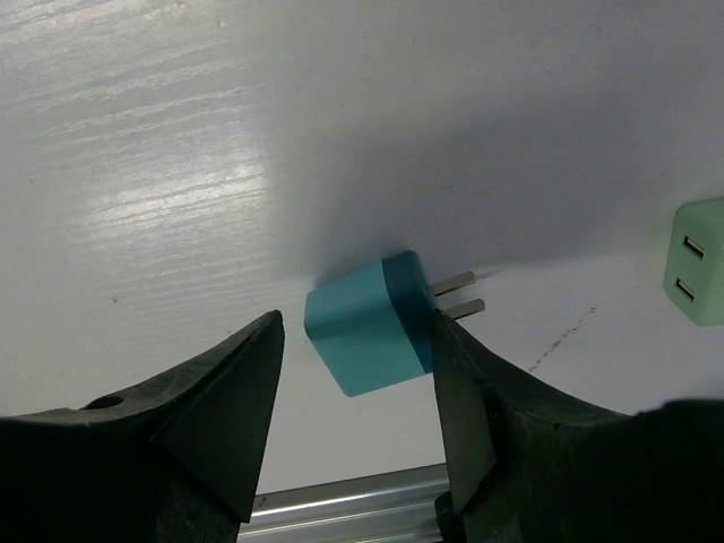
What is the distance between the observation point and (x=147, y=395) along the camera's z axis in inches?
3.16

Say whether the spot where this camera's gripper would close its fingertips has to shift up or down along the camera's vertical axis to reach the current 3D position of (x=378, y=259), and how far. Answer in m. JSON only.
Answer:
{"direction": "up", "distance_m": 0.022}

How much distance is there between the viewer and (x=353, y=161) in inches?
5.80

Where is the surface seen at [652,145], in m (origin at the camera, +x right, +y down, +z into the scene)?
(0.094, -0.041, 0.147)

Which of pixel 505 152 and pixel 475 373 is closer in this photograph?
pixel 475 373

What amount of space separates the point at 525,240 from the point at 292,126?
0.092 meters

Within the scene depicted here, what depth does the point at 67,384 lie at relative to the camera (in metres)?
0.195

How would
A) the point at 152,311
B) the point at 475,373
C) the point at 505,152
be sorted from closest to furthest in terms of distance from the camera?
the point at 475,373, the point at 505,152, the point at 152,311

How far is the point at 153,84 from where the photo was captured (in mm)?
133

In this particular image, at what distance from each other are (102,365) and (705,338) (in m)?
0.263

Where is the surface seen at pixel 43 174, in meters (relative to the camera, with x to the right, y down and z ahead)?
(-0.109, -0.031, 0.146)

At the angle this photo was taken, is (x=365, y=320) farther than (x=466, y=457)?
Yes

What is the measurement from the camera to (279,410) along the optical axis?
0.682 ft

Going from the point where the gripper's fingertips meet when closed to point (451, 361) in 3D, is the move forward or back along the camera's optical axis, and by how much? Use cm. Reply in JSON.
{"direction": "back", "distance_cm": 3.8}

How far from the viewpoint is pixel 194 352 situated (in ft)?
0.617

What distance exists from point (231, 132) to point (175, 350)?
3.85 inches

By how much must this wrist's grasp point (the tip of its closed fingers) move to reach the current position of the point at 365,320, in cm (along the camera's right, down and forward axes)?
(0.4, -0.1, 0.1)

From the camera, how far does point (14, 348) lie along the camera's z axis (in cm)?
18.4

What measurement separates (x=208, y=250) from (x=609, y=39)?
148 millimetres

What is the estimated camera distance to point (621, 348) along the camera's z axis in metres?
0.195

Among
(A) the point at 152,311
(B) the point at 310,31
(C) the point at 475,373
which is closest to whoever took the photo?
(C) the point at 475,373

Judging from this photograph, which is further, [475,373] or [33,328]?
[33,328]

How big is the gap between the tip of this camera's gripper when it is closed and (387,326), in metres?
0.011

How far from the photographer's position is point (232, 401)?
98mm

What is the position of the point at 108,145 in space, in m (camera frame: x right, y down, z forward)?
(-0.085, -0.040, 0.142)

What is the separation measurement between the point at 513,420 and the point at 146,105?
0.446 feet

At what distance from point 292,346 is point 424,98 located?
0.364 feet
